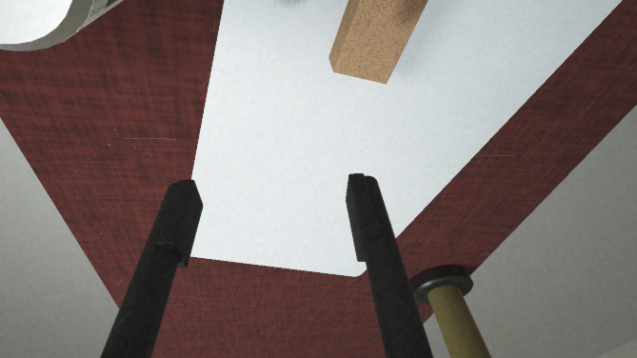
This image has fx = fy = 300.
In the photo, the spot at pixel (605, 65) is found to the right of the gripper.
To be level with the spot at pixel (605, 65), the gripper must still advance 13.6 cm.
